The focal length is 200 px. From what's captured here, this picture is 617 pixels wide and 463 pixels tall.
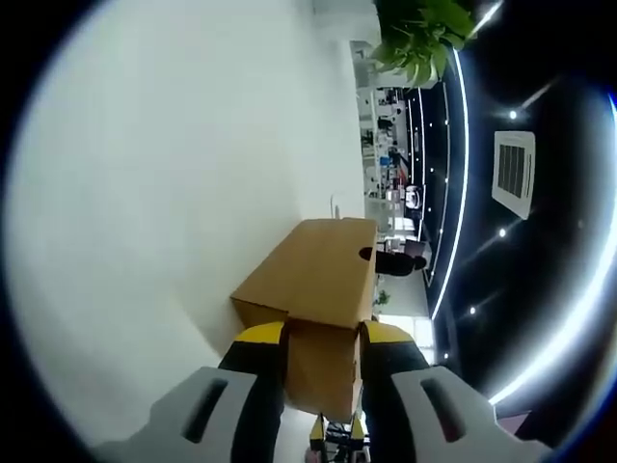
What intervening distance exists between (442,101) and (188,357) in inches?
223.87

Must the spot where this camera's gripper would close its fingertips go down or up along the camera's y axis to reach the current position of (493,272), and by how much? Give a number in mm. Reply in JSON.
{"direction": "down", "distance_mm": 561}

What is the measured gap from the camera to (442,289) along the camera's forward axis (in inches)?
176.22

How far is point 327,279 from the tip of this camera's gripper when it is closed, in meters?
0.030

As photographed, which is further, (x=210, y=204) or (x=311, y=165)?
(x=311, y=165)

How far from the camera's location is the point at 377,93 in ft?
13.623

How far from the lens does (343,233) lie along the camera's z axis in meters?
0.211

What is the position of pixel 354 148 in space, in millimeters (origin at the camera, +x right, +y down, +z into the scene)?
(122, -307, 667)

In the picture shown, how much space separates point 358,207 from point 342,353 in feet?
2.242

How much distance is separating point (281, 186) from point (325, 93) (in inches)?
10.73

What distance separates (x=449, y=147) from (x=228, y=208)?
5293mm

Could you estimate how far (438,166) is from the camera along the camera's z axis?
4790 millimetres

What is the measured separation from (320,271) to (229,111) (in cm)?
14.1

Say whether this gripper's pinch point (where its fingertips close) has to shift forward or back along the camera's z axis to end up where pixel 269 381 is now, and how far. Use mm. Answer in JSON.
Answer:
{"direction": "back", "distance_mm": 63}

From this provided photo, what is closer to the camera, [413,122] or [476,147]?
[476,147]

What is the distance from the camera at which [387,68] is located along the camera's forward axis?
1.168 ft

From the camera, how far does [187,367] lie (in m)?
0.086

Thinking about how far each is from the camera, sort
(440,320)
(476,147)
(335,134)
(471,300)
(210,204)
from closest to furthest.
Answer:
(210,204)
(335,134)
(476,147)
(471,300)
(440,320)

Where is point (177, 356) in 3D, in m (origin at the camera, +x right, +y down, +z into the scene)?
(-0.083, 0.071, 0.081)

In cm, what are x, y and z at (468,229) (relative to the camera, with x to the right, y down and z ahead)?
(294.3, -11.9, 326.5)

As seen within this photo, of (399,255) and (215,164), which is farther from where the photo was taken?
(399,255)

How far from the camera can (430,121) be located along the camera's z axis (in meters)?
4.588

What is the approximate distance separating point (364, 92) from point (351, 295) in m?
3.016

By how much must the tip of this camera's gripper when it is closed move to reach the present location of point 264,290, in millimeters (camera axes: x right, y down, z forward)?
(-38, -10, 16)

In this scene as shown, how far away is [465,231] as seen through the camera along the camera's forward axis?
3.387 meters

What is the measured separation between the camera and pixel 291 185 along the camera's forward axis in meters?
0.226

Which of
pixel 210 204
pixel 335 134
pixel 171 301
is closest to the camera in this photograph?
pixel 171 301
